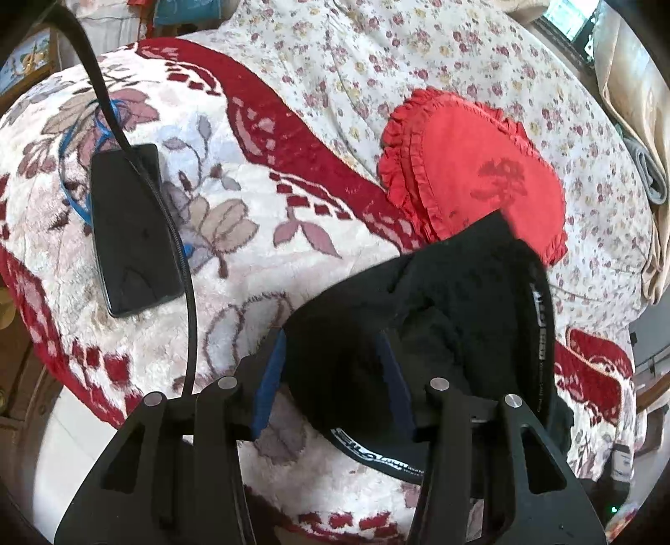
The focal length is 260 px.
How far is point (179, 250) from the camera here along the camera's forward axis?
203mm

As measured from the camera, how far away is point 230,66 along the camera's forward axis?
0.946 ft

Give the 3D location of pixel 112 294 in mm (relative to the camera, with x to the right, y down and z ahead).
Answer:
(-174, 15, 150)

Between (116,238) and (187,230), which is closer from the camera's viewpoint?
(116,238)

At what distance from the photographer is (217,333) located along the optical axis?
0.187 meters

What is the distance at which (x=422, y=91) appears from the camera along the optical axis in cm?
38.2

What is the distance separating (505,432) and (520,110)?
602 mm

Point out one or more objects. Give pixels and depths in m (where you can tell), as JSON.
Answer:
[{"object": "flowered sheet", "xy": [377, 55], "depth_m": 0.390}, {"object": "printed waistband", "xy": [376, 457]}, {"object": "black pants", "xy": [440, 310]}, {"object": "red frilled pillow", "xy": [473, 168], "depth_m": 0.327}, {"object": "red-and-cream floral blanket", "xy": [235, 268], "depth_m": 0.219}, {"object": "black phone", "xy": [132, 229], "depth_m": 0.169}]

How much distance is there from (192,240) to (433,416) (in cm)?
24.5

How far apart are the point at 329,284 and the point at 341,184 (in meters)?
0.184

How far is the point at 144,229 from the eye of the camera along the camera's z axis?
0.179 metres

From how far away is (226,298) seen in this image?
20.4cm

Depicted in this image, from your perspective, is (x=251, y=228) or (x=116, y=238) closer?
(x=116, y=238)

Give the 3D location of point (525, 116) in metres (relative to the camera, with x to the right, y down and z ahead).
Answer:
(0.410, -0.338, 0.352)

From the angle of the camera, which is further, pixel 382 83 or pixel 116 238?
pixel 382 83

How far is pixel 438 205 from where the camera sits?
1.139 feet

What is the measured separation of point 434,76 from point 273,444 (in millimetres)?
638

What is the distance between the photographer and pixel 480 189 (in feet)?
1.079
